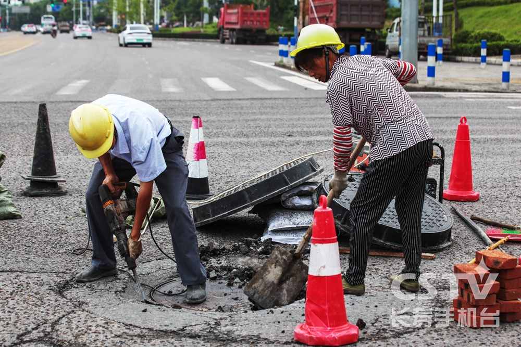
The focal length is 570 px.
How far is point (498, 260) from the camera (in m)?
3.02
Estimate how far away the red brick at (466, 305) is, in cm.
308.4
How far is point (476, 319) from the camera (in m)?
3.09
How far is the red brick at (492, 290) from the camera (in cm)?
301.4
